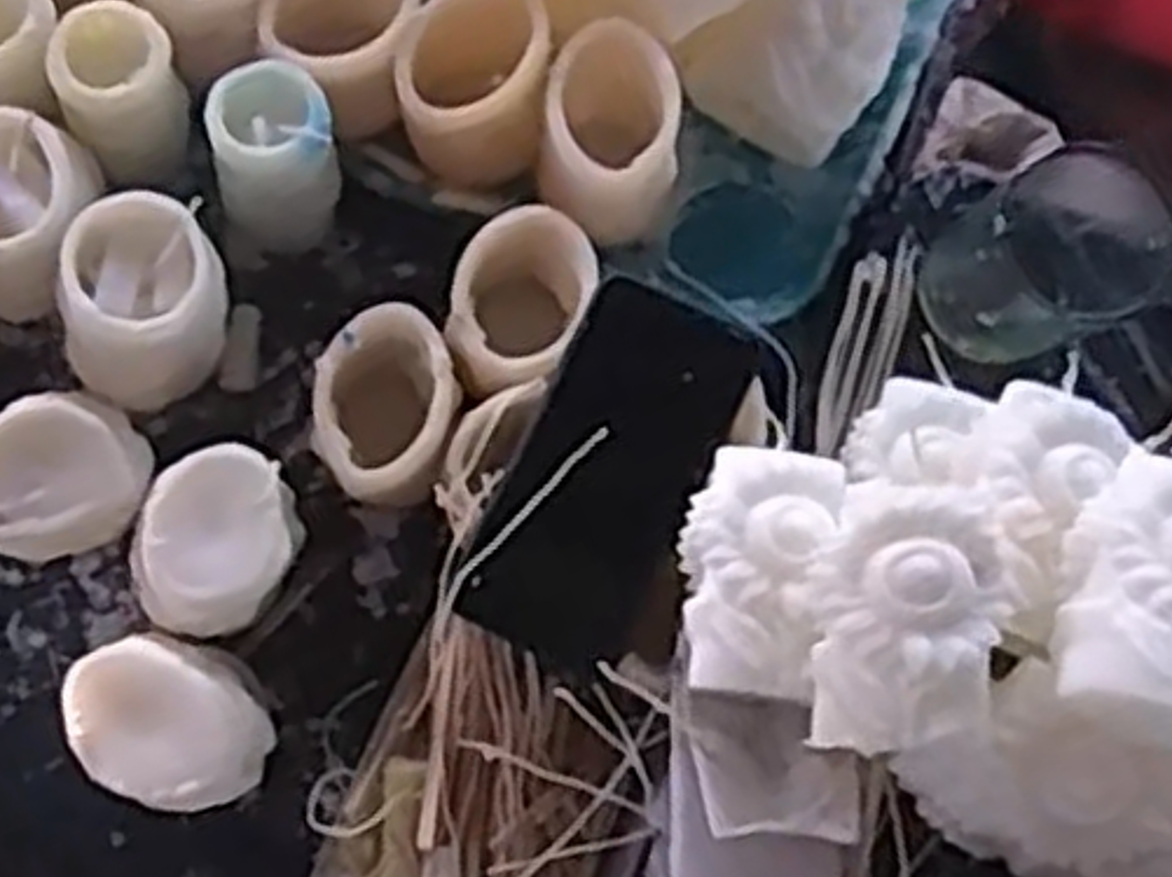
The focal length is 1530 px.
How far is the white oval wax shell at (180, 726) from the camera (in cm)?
63.7
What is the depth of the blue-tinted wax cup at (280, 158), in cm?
69.3
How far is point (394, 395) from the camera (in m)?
0.650
